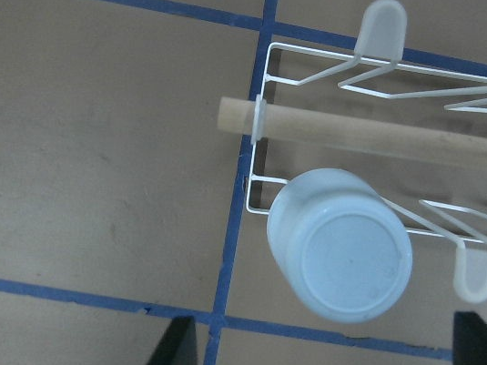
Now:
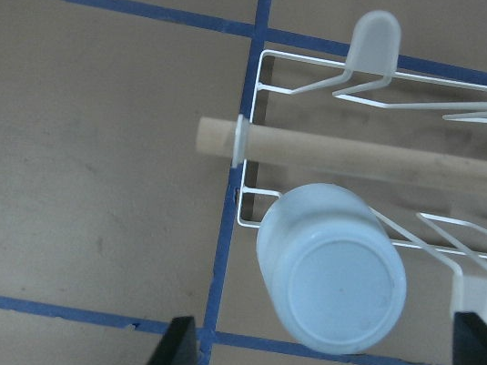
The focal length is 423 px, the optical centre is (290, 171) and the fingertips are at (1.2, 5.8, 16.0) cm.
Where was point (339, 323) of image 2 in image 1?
[350, 292]
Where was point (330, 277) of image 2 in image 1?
[341, 249]
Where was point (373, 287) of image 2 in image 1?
[381, 258]
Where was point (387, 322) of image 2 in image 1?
[394, 292]
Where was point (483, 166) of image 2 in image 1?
[485, 142]
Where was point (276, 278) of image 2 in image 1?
[289, 252]
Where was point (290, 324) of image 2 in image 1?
[304, 293]
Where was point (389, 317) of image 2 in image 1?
[396, 287]
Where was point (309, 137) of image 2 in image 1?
[322, 116]
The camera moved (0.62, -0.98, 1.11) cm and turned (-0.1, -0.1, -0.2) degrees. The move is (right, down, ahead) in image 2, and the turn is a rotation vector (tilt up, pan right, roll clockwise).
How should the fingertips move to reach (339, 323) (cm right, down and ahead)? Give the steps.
Same point in image 1: (350, 292)
Lens distortion: small
With the camera's turn undone = (350, 292) rotated by (0.1, 0.1, 0.2) degrees = (350, 291)
Parallax in y = 291 − 323 = -32 px
Pixels from centre = 291 − 171 = 120 px
Depth = (focal length × move down − pixels from centre × move ahead) ÷ parallax = (423 × (-0.98) − 120 × 1.11) ÷ (-32) = (-414.54 − 133.2) ÷ (-32) = -547.74 ÷ (-32) = 17.1 cm
Right of the camera = (x − centre x) × depth ÷ focal length = (339 − 290) × 17.1 ÷ 423 = 2.0 cm
Down from the camera = (y − centre y) × depth ÷ focal length = (323 − 171) × 17.1 ÷ 423 = 6.1 cm
Offset = (right, down, depth) − fingertips = (2.0, 6.1, 17.1) − (1.2, 5.8, 16.0) = (0.8, 0.3, 1.1) cm
Between the fingers? maybe
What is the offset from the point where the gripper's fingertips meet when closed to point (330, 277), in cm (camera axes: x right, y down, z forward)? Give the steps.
Same point in image 1: (341, 249)
Lens distortion: small
With the camera's turn undone = (341, 249) rotated by (0.1, 0.1, 0.2) degrees = (341, 248)
Parallax in y = 248 − 277 = -29 px
Pixels from centre = 248 − 171 = 77 px
Depth = (focal length × move down − pixels from centre × move ahead) ÷ parallax = (423 × (-0.98) − 77 × 1.11) ÷ (-29) = (-414.54 − 85.47) ÷ (-29) = -500.01 ÷ (-29) = 17.2 cm
Right of the camera = (x − centre x) × depth ÷ focal length = (330 − 290) × 17.2 ÷ 423 = 1.6 cm
Down from the camera = (y − centre y) × depth ÷ focal length = (277 − 171) × 17.2 ÷ 423 = 4.3 cm
Offset = (right, down, depth) − fingertips = (1.6, 4.3, 17.2) − (1.2, 5.8, 16.0) = (0.4, -1.5, 1.2) cm
Between the fingers? maybe
